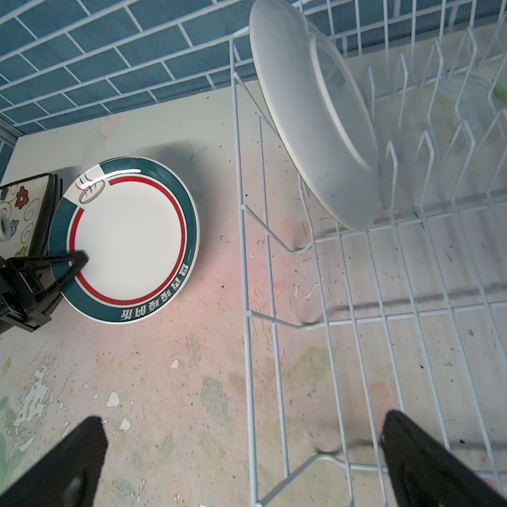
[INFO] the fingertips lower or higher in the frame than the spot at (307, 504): higher
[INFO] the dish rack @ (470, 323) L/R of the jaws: right
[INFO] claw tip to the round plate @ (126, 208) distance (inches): 14.3
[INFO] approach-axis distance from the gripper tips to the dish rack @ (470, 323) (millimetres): 142
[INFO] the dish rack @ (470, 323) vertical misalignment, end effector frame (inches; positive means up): -2.7
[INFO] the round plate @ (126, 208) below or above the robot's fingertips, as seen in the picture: above
